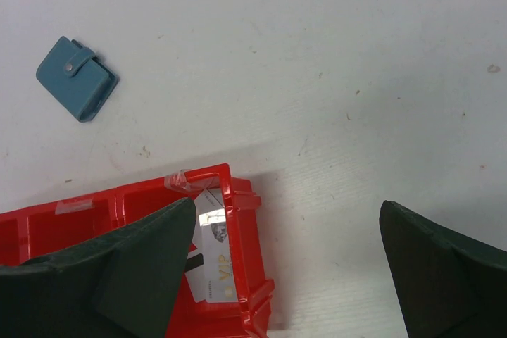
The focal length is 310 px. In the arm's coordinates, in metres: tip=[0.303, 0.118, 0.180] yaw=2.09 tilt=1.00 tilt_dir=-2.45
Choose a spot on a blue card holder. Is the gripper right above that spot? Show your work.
Blue card holder: pixel (75, 77)
Going straight down, the gripper lands at: (332, 203)
Gap right in the image: about -0.333 m
Gap up in the image: about 0.163 m
Image right, in the arm's axes = (cos(yaw), sin(yaw)) = (cos(2.09), sin(2.09)) = (-0.496, 0.868)
Image up, in the arm's axes = (-sin(yaw), cos(yaw)) = (-0.868, -0.496)
Move = gap right * image right + gap up * image up = -0.333 * (-0.496, 0.868) + 0.163 * (-0.868, -0.496) = (0.024, -0.370) m
Target = tip + move = (0.303, 0.118) + (0.024, -0.370) = (0.327, -0.252) m
Distance to move = sqrt(0.024^2 + (-0.370)^2) = 0.371 m
Lined up (within 0.02 m)? 0.371 >= 0.02, so no
